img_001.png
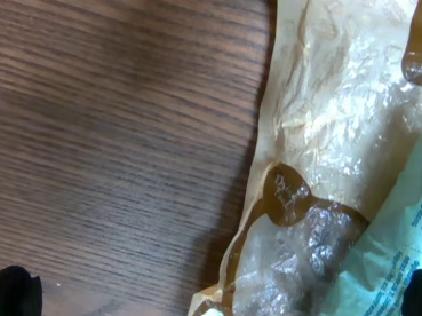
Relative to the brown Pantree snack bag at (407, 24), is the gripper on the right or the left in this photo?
left
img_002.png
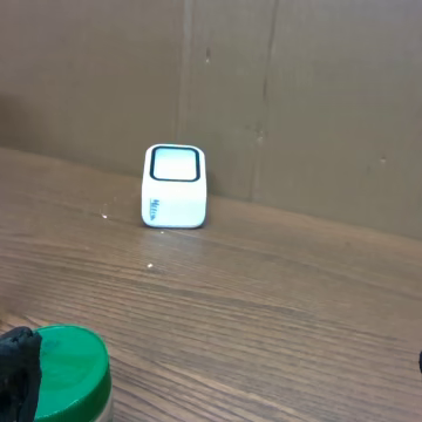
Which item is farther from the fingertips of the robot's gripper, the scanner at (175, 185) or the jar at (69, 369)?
the scanner
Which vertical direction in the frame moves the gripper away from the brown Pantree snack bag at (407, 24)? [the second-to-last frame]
down
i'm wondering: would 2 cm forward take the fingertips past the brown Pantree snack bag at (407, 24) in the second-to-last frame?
no
